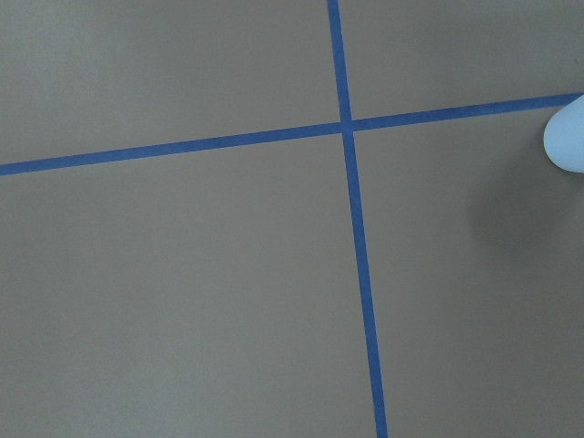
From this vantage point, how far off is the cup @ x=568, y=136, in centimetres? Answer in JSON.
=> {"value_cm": 32.8}
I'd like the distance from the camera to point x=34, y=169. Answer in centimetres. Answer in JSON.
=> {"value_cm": 39.7}
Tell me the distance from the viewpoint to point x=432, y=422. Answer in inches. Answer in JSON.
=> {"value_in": 15.1}
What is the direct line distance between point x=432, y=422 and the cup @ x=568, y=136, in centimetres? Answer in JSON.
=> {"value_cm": 26.9}
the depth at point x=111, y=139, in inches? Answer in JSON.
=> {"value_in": 15.5}
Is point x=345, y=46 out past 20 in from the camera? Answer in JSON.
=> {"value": false}
